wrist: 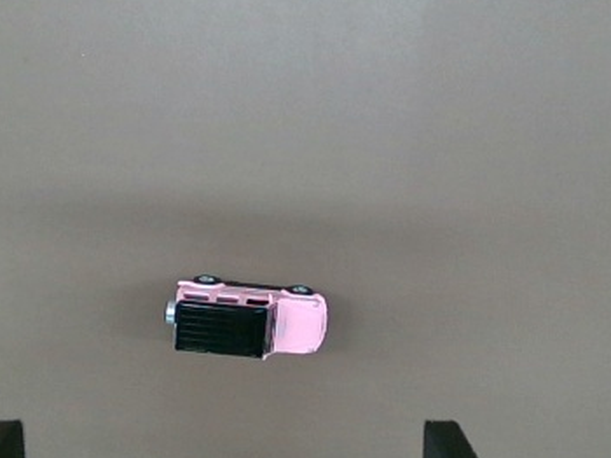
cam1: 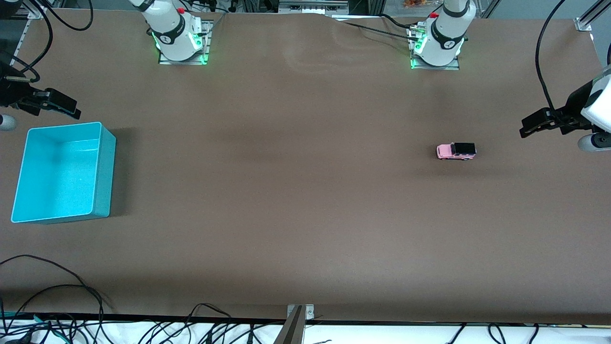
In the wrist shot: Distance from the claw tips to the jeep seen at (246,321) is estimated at thirty-seven centimetres.
